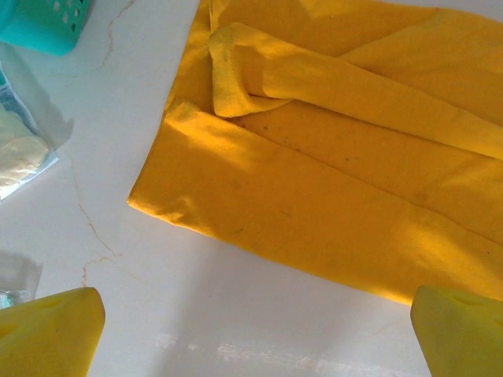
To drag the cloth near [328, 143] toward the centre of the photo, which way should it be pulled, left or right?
left
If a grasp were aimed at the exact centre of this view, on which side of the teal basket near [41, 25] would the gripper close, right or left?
right
